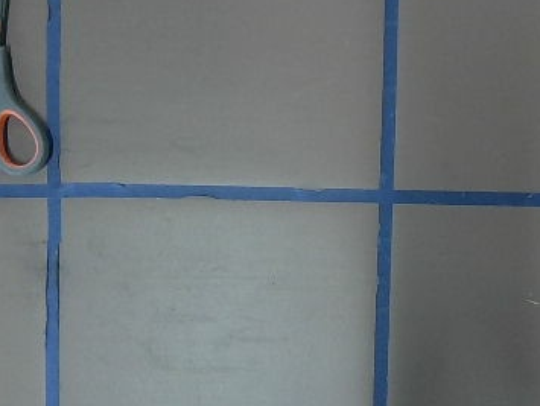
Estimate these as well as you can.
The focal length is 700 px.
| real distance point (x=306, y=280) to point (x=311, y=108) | 4.8 inches |
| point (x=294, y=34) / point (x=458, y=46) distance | 4.6 inches |
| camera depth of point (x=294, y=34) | 19.6 inches |
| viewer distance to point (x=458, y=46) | 19.1 inches |
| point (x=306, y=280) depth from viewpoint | 19.9 inches |
